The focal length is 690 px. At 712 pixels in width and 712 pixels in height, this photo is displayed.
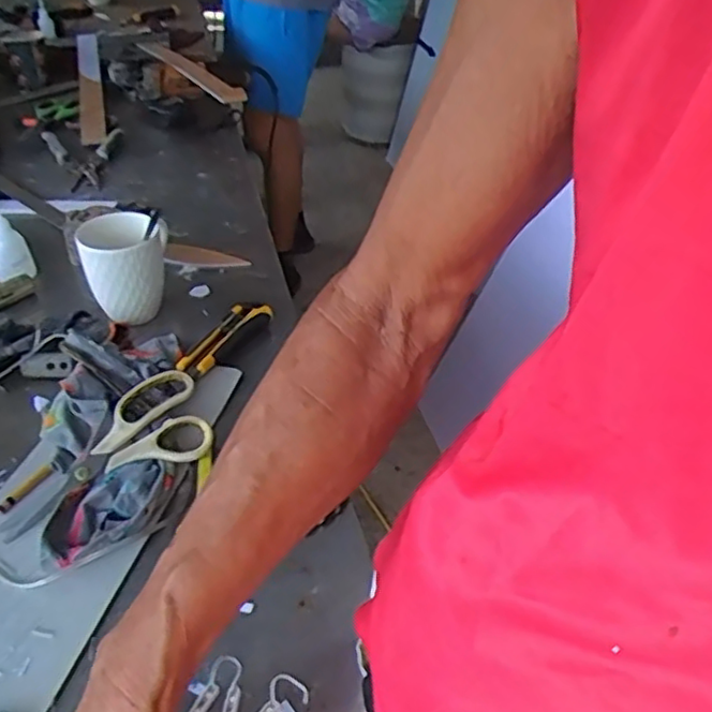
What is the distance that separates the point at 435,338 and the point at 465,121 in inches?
5.29

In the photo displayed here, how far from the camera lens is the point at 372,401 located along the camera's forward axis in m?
0.37

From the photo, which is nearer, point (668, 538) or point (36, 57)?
point (668, 538)

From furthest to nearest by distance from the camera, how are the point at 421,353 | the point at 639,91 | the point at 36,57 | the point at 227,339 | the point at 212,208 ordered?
the point at 36,57 > the point at 212,208 > the point at 227,339 > the point at 421,353 > the point at 639,91

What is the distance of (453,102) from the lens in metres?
0.29

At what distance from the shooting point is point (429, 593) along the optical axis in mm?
284

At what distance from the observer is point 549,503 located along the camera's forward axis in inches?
10.08

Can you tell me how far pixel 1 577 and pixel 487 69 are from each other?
47.3 cm

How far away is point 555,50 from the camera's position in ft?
0.83

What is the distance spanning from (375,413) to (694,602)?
19.9 cm

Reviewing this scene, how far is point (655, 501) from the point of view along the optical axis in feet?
0.71

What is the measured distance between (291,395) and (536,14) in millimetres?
209

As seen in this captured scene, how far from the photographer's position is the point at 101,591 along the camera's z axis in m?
0.49

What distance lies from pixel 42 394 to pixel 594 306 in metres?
0.58

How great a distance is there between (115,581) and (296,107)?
1.62 meters

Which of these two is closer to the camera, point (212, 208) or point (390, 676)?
point (390, 676)

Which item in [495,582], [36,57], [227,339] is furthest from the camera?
[36,57]

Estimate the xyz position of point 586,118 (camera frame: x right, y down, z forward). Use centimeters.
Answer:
(8.3, -8.6, 24.9)

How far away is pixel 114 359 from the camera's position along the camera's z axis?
2.142ft

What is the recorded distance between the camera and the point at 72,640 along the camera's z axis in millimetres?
468

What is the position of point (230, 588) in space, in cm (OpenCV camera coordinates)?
(-6.3, 11.7, 34.6)

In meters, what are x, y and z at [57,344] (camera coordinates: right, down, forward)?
(-0.290, -0.011, 0.666)
